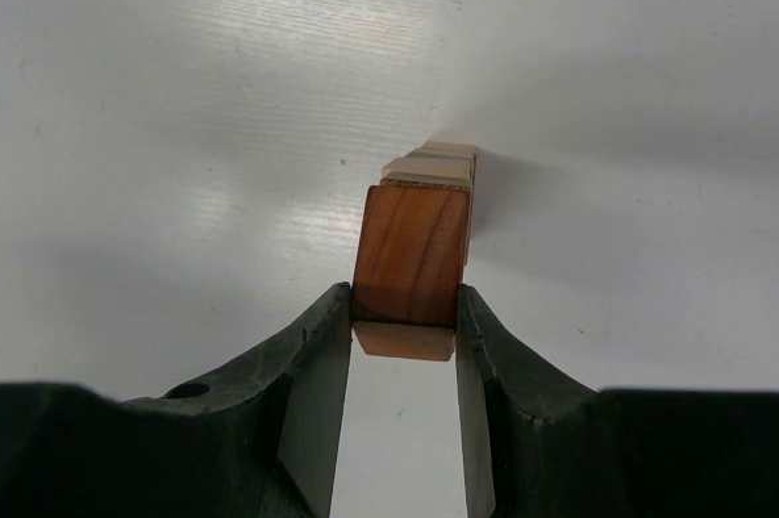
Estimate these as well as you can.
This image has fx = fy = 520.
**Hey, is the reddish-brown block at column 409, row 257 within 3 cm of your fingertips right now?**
yes

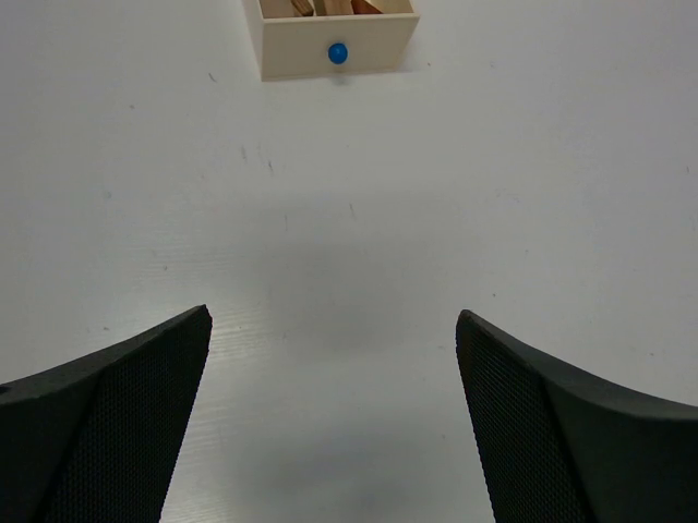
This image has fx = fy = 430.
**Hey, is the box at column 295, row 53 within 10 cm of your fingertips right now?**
no

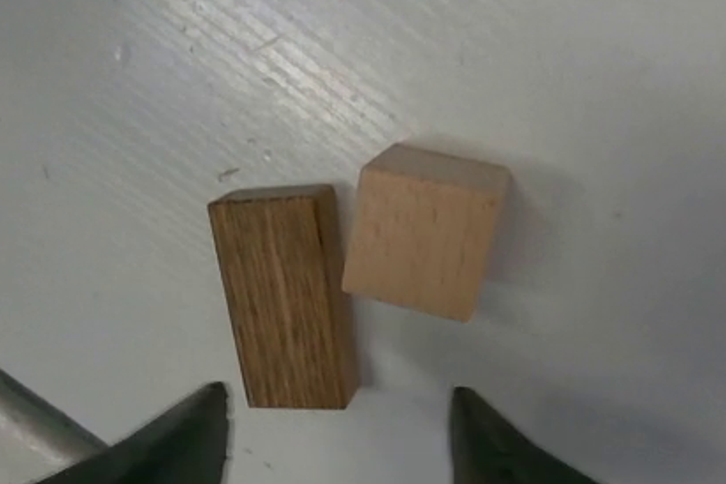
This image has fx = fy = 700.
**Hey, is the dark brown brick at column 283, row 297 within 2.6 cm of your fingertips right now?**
no

